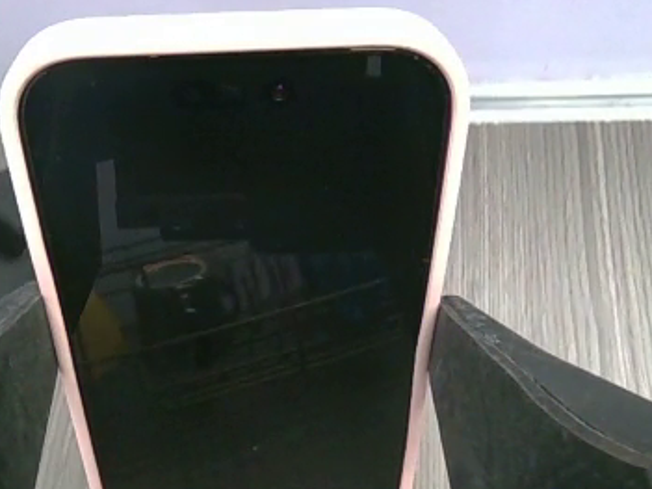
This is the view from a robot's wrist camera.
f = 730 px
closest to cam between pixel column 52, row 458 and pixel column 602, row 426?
pixel column 602, row 426
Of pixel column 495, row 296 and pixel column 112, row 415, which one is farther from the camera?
pixel column 495, row 296
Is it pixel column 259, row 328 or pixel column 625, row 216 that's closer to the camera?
pixel column 259, row 328
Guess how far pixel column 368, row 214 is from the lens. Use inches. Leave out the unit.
5.1
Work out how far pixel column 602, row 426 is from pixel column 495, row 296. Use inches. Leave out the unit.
9.6
